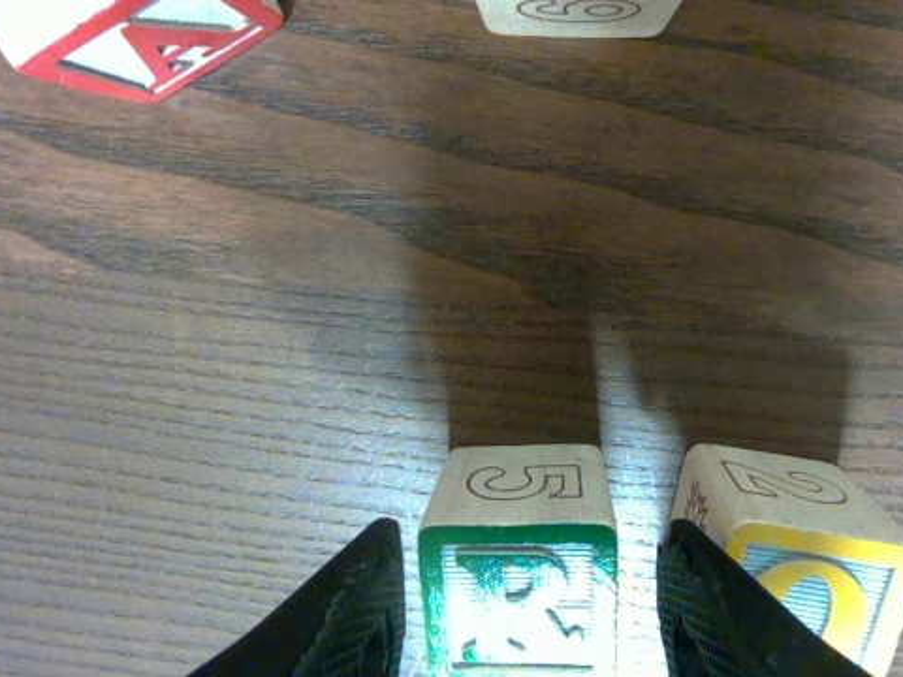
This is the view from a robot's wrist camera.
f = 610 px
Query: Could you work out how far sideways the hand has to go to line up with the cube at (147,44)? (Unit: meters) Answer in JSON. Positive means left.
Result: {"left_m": 0.055}
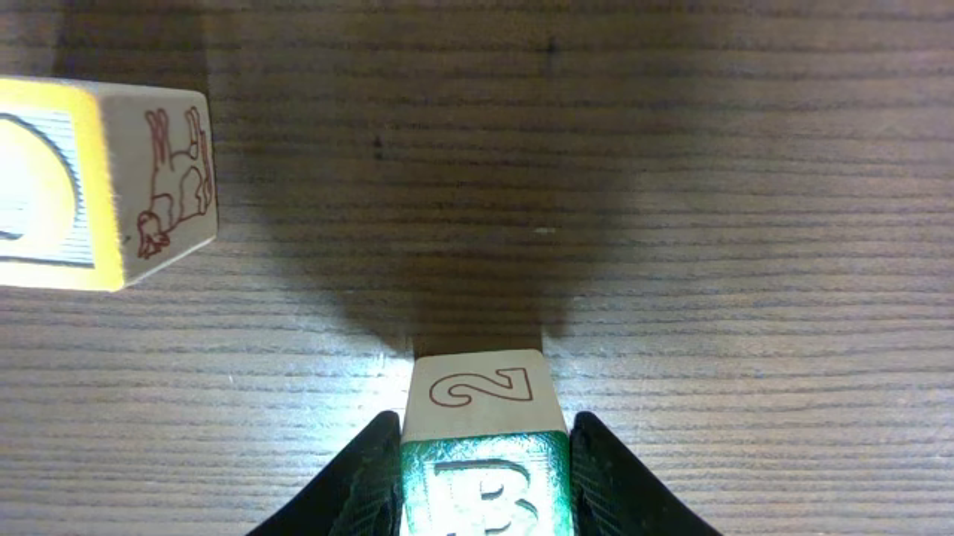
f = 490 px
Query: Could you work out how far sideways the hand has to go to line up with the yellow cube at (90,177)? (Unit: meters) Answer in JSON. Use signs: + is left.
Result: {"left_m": 0.053}
